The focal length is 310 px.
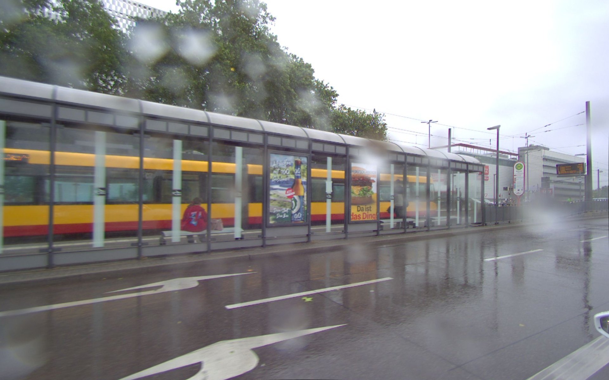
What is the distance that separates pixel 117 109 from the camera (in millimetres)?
5946

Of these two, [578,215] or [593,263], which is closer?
[593,263]

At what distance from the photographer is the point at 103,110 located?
5.85 m

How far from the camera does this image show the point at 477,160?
14037 mm

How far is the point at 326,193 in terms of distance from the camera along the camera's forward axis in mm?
8995

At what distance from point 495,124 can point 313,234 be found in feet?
39.4

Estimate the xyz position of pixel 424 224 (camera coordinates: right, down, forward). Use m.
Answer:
(4.40, 1.15, 11.71)

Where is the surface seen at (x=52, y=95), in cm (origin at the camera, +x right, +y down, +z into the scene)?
(-447, -164, 549)

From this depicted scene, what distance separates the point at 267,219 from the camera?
7.85 meters

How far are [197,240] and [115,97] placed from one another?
324 centimetres

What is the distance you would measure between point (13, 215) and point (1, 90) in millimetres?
7022

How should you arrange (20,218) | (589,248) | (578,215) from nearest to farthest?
1. (589,248)
2. (20,218)
3. (578,215)

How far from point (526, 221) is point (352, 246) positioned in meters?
11.7

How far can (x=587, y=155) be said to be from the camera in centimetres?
2486

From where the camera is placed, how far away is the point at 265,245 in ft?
25.8

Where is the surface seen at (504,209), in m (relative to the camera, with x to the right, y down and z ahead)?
(9.75, 0.83, 15.42)

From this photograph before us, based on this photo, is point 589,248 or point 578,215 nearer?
point 589,248

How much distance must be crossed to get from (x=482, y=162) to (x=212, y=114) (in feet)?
39.7

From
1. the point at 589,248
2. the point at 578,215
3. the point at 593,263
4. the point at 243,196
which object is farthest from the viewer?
the point at 578,215

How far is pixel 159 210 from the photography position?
1245cm

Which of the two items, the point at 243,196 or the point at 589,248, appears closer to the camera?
the point at 589,248

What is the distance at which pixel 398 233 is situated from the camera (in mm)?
10186

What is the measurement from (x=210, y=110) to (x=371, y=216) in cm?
572
